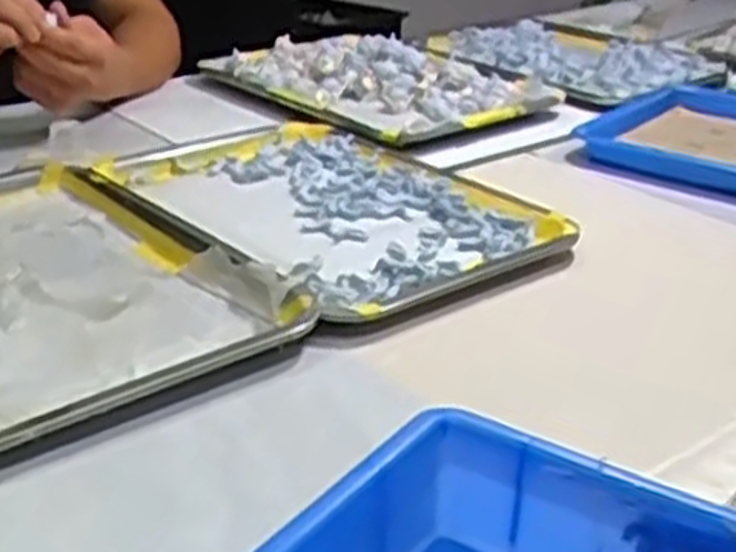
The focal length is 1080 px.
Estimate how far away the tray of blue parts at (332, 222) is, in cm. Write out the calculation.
Opposite edges: (89, 170), (577, 240)
Physical size ≈ 40.2 cm
Size in pixels = √((577 - 89)² + (240 - 170)²) = 493 px
Distance from the camera = focal length × physical size / size in pixels = 1080 × 40.2 / 493 = 88.1 cm
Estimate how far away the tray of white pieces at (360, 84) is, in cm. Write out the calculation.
Opposite edges: (200, 64), (562, 99)
Physical size ≈ 39.6 cm
Size in pixels = √((562 - 200)² + (99 - 64)²) = 364 px
Distance from the camera = focal length × physical size / size in pixels = 1080 × 39.6 / 364 = 117.5 cm
